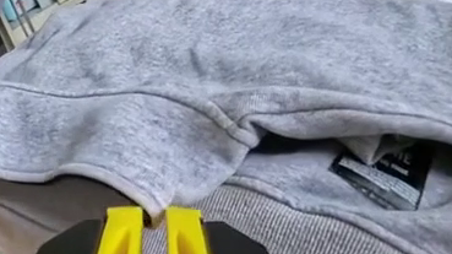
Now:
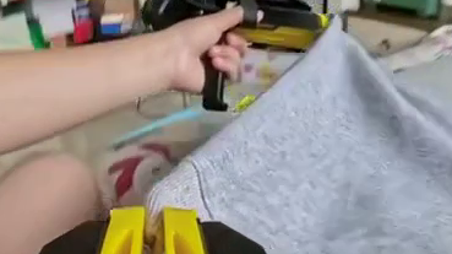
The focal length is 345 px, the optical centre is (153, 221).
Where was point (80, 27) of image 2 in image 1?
out of view
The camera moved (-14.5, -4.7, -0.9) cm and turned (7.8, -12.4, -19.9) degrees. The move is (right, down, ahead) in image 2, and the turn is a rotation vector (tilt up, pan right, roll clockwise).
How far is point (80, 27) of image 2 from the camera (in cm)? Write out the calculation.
Match in image 1: out of view, so can't triangulate
Estimated depth ≈ 231.8 cm
